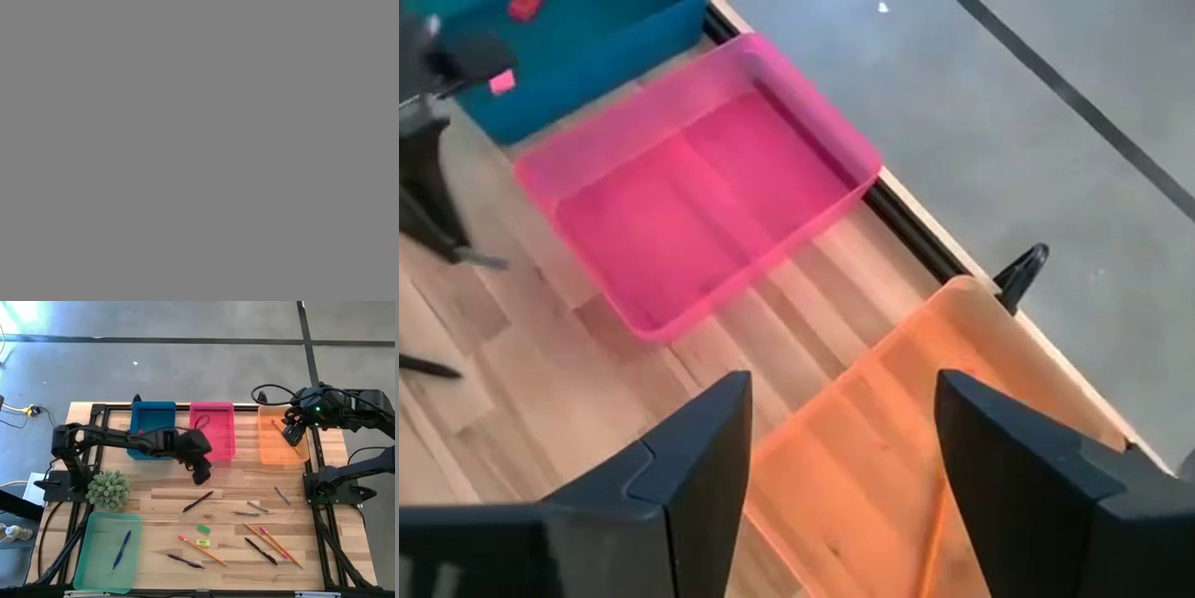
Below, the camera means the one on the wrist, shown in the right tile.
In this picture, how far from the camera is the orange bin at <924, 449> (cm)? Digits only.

45.2

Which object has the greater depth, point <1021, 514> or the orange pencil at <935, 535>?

orange pencil at <935, 535>

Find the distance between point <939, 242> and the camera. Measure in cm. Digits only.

50.3

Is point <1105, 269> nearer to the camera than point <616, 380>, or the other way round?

point <616, 380>

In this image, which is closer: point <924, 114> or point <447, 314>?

point <447, 314>

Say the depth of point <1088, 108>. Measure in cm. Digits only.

173.7

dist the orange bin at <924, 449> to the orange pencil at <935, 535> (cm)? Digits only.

6.7

